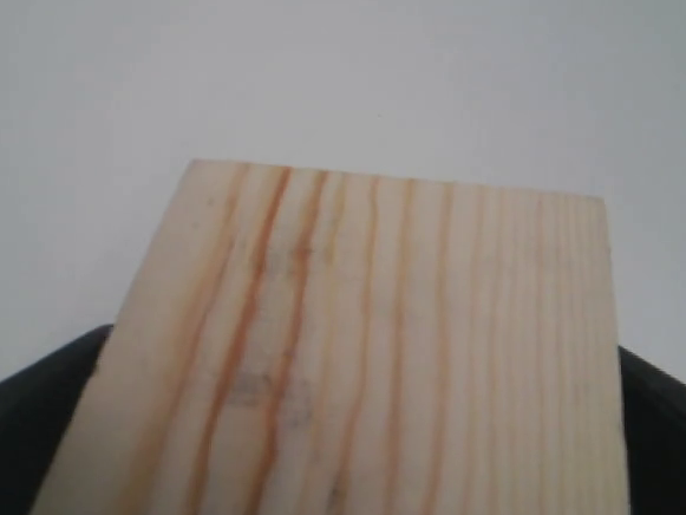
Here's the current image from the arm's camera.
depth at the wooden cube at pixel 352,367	89 mm
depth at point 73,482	82 mm
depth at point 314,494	80 mm
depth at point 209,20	270 mm
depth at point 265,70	249 mm
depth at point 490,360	88 mm
